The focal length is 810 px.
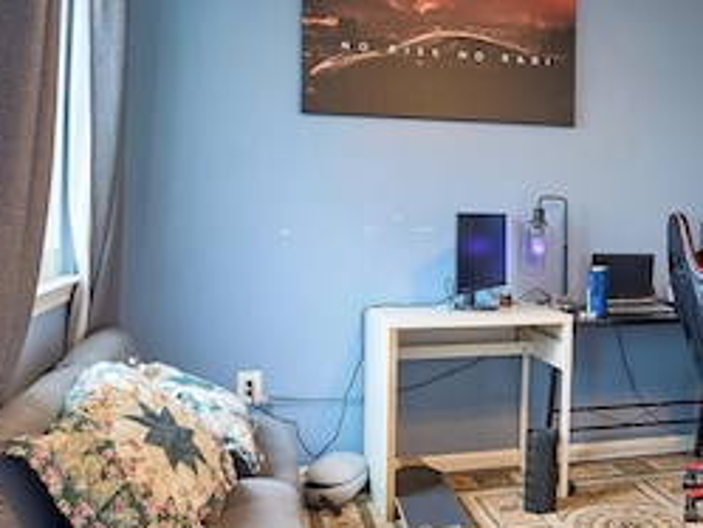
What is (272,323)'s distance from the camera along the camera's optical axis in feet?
12.6

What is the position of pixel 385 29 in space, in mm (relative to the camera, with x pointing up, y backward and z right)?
(1092, -3805, 178)

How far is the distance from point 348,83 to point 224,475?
6.84 feet

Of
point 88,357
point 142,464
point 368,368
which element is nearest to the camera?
point 142,464

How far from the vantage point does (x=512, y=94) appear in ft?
12.7

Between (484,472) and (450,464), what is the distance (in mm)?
166

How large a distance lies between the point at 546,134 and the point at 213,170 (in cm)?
155

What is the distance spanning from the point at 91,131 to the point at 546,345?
1977 millimetres

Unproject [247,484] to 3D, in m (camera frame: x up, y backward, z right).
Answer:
(-0.62, -2.49, -0.26)

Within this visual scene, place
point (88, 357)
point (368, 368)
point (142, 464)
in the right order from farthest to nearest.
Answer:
point (368, 368) → point (88, 357) → point (142, 464)

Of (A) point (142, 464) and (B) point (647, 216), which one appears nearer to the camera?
(A) point (142, 464)

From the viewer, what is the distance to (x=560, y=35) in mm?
3890

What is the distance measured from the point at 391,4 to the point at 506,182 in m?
1.00

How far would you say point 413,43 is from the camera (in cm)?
382

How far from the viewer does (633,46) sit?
397cm

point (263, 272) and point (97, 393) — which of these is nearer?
point (97, 393)

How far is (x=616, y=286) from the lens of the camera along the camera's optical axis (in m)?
3.81

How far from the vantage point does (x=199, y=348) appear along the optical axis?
3814 millimetres

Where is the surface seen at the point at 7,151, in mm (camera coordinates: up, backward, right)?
(251, -1993, -701)

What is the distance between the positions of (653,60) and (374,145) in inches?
61.0

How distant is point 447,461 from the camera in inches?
154

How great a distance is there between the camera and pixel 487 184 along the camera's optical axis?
154 inches

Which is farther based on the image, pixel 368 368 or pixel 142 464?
pixel 368 368
